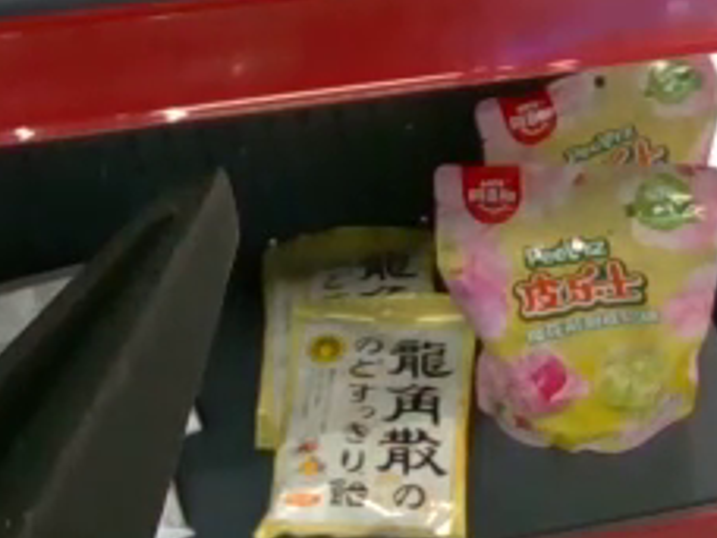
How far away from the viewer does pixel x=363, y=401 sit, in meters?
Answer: 0.72 m
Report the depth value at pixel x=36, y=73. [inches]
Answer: 14 in
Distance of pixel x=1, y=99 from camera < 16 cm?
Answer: no
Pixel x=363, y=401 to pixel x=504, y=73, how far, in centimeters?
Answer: 40 cm
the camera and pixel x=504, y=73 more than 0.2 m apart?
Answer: yes
